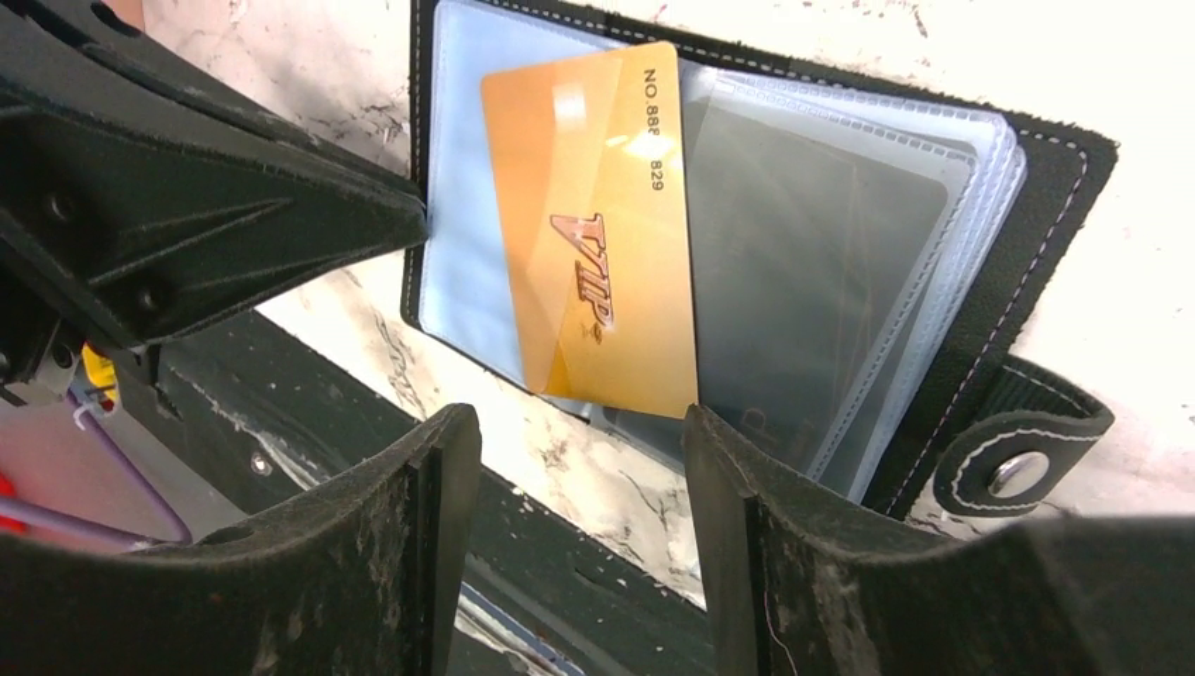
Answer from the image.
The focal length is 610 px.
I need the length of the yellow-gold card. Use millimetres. At its longest, the yellow-gold card measures roughly 85 millimeters.
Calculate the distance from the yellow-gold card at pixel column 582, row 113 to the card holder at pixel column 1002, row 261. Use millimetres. The distance separating the yellow-gold card at pixel column 582, row 113 and the card holder at pixel column 1002, row 261 is roughly 91 millimeters.
